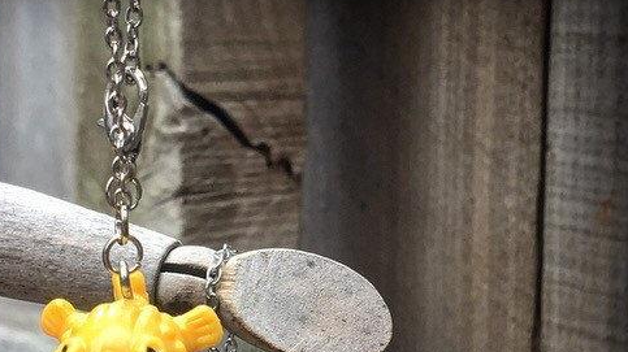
I'm curious how wide the metal clasp at (128, 121) is. [centimeters] Answer: about 0.6cm
Measure longest side of the metal clasp at (128, 121). [centimeters] Answer: about 1.2cm
Estimate the distance between the camera and the metal clasp at (128, 121). [centimeters] Answer: about 31.9cm
